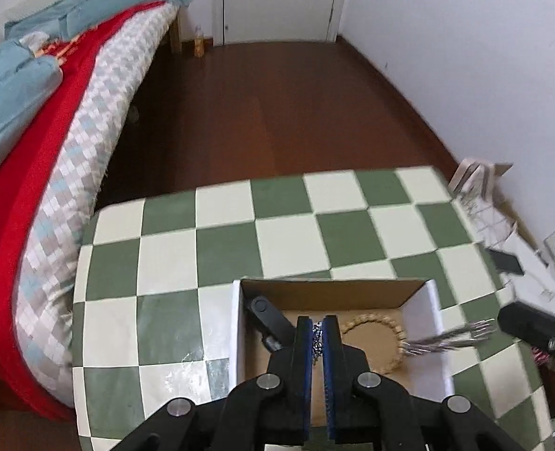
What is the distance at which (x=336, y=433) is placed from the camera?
5.9 cm

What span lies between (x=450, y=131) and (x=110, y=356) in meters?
1.29

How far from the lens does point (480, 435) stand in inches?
1.65

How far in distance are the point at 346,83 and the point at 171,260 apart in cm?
149.5

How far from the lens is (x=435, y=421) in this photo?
5.5 cm

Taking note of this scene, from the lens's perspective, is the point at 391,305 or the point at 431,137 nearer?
the point at 391,305

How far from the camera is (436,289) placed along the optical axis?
301 millimetres

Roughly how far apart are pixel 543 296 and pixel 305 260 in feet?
2.25

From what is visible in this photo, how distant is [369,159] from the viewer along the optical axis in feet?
3.53

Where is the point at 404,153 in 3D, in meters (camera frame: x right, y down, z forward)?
(0.531, -0.317, 1.122)

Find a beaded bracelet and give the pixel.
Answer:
(395, 326)

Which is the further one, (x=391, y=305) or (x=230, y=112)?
(x=230, y=112)

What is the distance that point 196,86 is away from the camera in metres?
1.39

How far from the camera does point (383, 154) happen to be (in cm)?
110.2

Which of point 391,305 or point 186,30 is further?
point 186,30

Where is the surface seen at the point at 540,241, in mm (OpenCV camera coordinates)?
(815, 33, 622)

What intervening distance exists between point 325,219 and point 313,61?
5.396 feet

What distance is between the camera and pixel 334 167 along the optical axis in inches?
40.72
